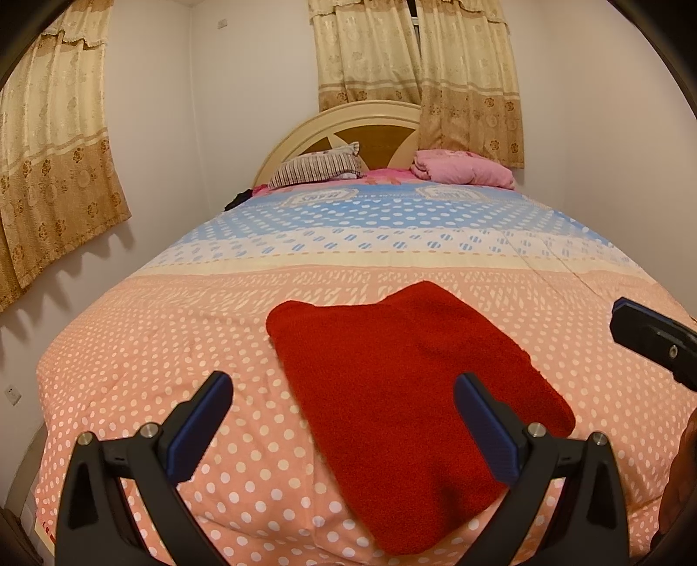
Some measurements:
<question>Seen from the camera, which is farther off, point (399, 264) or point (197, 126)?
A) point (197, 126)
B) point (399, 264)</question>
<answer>A</answer>
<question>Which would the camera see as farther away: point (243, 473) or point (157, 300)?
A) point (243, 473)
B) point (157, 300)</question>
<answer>B</answer>
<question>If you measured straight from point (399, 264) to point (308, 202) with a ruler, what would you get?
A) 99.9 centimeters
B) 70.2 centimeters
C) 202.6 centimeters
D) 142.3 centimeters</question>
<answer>B</answer>
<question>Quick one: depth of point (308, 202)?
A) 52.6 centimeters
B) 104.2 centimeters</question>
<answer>B</answer>
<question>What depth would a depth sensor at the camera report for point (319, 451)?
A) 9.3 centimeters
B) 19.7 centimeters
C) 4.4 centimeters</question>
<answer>B</answer>
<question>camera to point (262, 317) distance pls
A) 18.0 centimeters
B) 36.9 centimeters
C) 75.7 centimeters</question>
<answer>B</answer>
